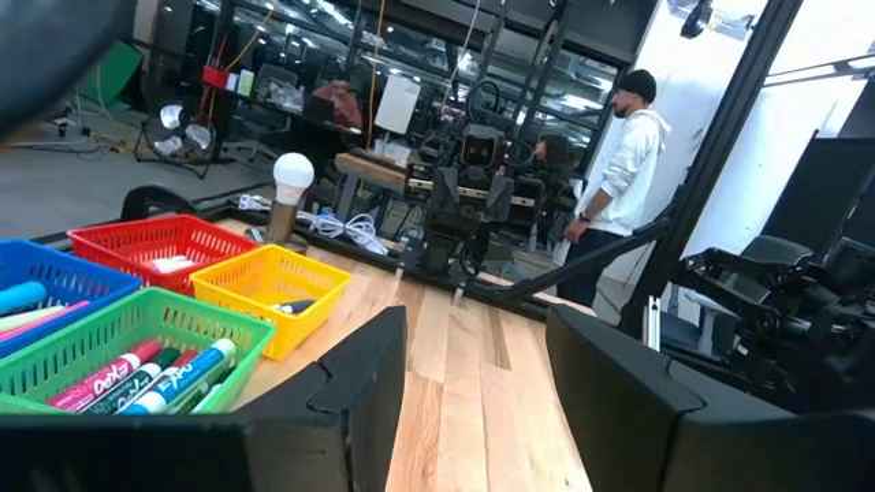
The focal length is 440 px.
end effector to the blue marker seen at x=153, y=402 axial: 139 mm
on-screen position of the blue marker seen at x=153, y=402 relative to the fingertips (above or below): Below
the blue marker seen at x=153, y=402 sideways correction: Left by 199 mm
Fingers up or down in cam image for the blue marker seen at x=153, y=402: Down
